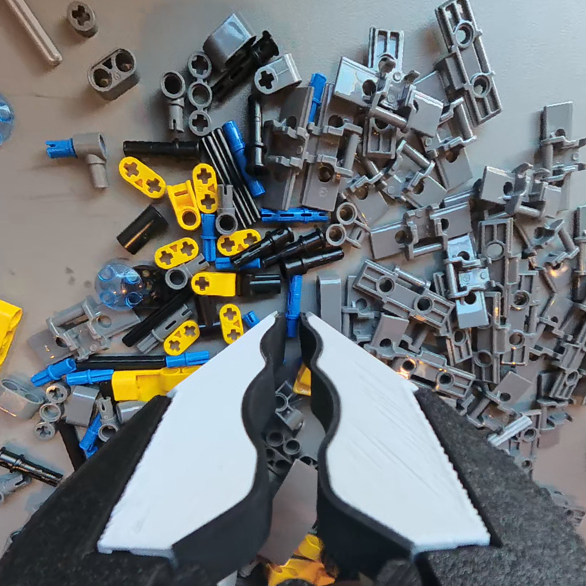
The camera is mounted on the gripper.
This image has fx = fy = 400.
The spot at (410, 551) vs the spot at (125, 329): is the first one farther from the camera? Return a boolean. False
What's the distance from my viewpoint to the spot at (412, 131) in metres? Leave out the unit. 0.151
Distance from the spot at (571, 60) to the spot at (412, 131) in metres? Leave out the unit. 0.065
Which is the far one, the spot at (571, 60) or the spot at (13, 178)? spot at (571, 60)
